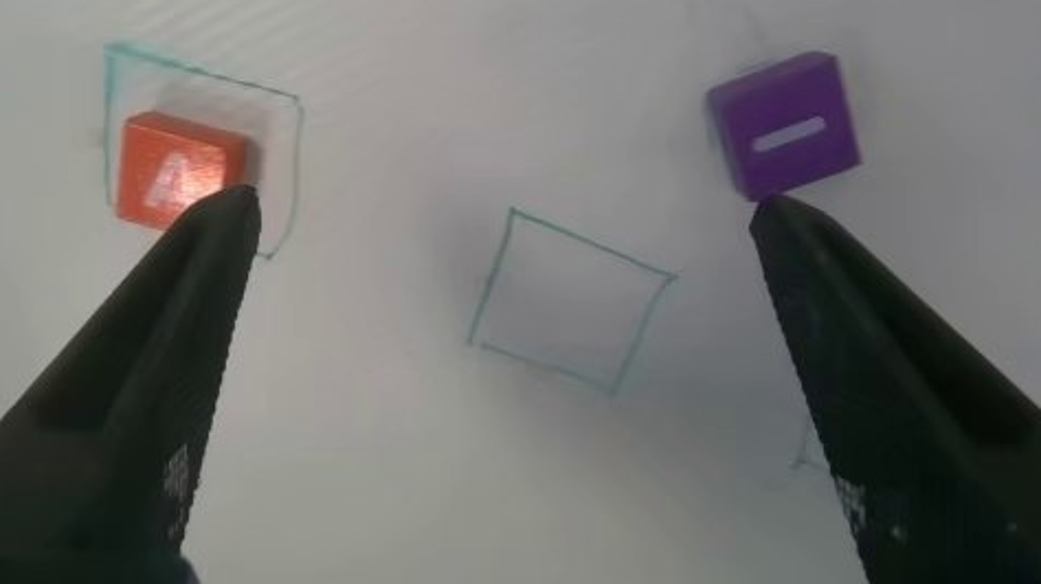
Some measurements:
Prompt: if the fingers only open to 10 cm, is the green-outlined square at (602, 380) too wide for them?
A: No
B: Yes
Response: A: No

Prompt: Is the green outlined square at (622, 321) too wide to fit between the fingers when they open to 10 cm?
A: No
B: Yes
Response: A: No

Prompt: Work out the camera-relative left/right, up/down and forward/back move that takes the green outlined square at (622, 321) to the spot where the green-outlined square at (602, 380) is. A rough figure will do.
Response: 0 cm to the left; 2 cm down; 1 cm forward

